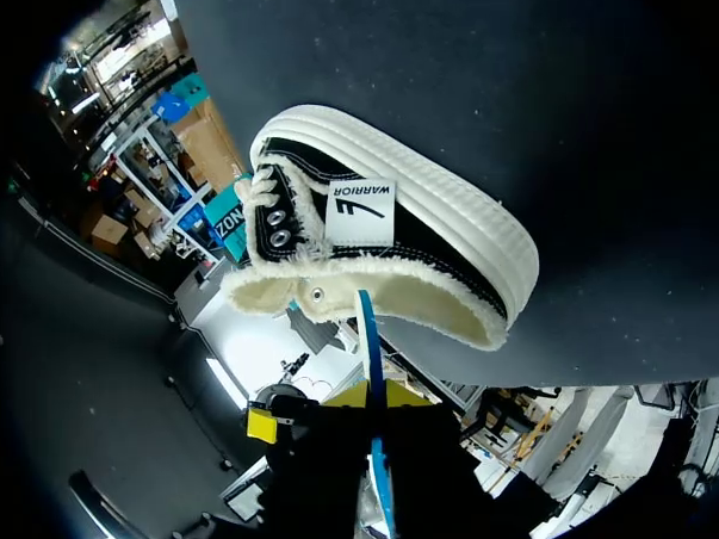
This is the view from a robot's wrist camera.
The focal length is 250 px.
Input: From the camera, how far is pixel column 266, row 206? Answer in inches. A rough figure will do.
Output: approximately 6 inches
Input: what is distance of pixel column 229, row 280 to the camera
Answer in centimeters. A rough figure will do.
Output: approximately 13 centimeters
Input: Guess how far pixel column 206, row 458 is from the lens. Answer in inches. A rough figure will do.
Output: approximately 85 inches
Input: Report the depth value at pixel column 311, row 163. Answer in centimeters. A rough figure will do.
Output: approximately 15 centimeters
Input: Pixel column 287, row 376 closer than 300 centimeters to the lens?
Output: yep
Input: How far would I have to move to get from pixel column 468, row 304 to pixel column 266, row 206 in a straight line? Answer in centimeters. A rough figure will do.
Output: approximately 13 centimeters
